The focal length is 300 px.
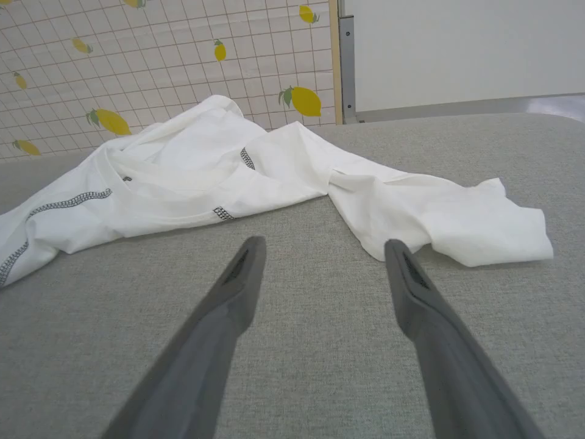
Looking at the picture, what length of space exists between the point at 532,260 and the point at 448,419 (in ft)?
0.628

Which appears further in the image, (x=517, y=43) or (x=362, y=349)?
(x=517, y=43)

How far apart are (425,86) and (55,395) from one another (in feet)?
3.719

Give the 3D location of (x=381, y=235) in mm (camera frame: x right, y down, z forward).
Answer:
(62, 12, 206)

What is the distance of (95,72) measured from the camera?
33.26 inches

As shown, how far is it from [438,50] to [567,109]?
1.868ft

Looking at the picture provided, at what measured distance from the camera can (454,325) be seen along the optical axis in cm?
7.0

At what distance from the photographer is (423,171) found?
28.3 centimetres

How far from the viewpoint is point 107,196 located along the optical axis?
28.1 cm

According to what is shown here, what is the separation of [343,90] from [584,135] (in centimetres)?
74.9

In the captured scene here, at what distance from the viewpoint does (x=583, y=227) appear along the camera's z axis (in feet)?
0.706

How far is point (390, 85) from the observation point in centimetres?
98.3

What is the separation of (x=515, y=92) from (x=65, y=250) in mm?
1280

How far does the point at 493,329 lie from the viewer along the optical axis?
0.163 m

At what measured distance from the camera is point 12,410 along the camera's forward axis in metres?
0.176

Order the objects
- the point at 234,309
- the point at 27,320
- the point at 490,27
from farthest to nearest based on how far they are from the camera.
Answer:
1. the point at 490,27
2. the point at 27,320
3. the point at 234,309

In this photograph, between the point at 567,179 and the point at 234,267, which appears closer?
the point at 234,267

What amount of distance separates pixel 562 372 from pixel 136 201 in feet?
1.041

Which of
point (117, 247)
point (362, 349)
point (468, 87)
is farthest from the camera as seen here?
point (468, 87)

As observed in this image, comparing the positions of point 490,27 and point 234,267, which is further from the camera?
point 490,27

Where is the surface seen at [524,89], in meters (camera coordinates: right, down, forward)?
(0.796, -0.448, 0.956)

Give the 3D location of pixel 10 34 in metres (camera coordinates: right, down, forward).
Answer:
(-0.736, -0.482, 0.784)

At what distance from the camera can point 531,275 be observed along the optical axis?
0.186 m
